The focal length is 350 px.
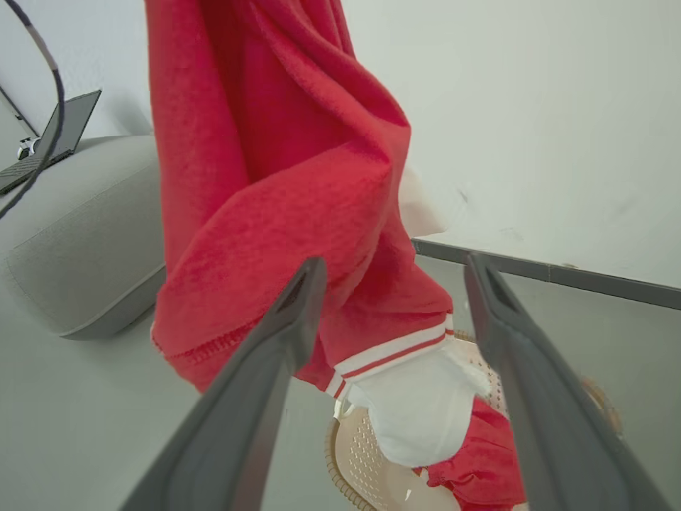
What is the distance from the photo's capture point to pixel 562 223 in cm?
52.9

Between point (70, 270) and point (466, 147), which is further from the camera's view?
point (70, 270)

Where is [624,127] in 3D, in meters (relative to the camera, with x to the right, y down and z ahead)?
(0.351, -0.159, 0.395)

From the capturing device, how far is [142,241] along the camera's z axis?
2.551 feet

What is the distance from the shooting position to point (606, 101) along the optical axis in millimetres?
394

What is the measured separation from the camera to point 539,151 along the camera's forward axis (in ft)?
1.599

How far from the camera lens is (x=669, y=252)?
0.442m

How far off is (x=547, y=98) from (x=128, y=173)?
2.550 feet

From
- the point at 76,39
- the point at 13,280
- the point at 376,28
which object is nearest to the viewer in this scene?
the point at 376,28

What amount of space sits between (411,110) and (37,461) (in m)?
0.841

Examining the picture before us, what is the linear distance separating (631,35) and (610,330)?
1.487 feet

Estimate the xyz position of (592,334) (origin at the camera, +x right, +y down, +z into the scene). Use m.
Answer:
(0.436, 0.137, 0.563)

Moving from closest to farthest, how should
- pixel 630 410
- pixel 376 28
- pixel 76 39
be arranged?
pixel 630 410 < pixel 376 28 < pixel 76 39

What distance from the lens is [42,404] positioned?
698 millimetres

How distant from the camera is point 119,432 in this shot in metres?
0.599

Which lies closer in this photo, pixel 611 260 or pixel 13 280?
pixel 611 260

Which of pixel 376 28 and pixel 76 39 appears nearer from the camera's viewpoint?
pixel 376 28

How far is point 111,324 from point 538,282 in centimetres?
86.6

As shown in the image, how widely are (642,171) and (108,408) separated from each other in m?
0.903

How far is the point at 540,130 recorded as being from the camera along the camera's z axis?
469 millimetres

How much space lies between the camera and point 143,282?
0.780 meters

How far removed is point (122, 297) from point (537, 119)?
2.690ft

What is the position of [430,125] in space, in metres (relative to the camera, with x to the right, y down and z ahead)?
(0.157, -0.223, 0.590)
